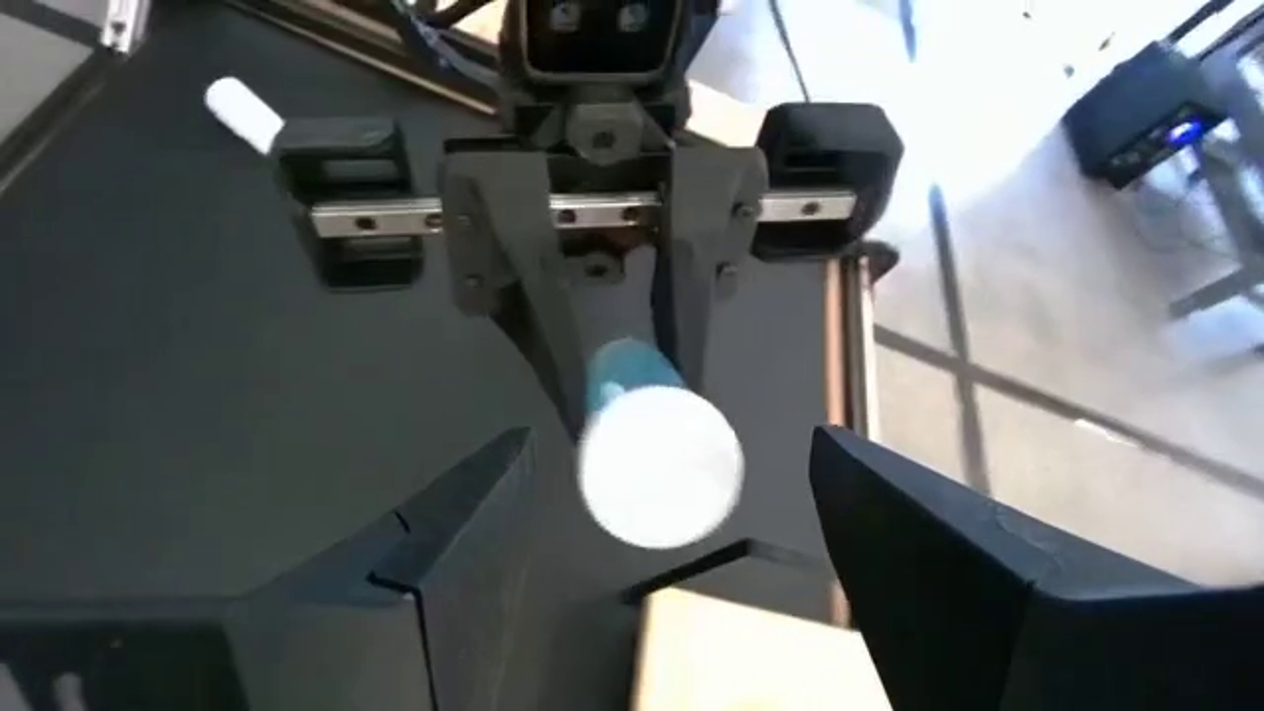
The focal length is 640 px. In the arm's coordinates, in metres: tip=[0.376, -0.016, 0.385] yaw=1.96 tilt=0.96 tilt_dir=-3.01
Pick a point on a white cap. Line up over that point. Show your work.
White cap: at (660, 447)
Where the gripper would land: (692, 463)
Error right in the image ≈ -0.009 m
Error up in the image ≈ -0.002 m
Image right, in the arm's axes = (cos(yaw), sin(yaw)) = (cos(1.96), sin(1.96)) = (-0.379, 0.925)
Image up, in the arm's axes = (-sin(yaw), cos(yaw)) = (-0.925, -0.379)
Move = error right × image right + error up × image up = -0.009 × (-0.379, 0.925) + (-0.002) × (-0.925, -0.379) = (0.005, -0.008) m
Target = tip + move = (0.376, -0.016) + (0.005, -0.008) = (0.381, -0.024) m
Distance to move = √(0.005² + (-0.008)²) = 0.009 m
Lined up to begin with (within 0.02 m)? 0.009 < 0.02, so yes
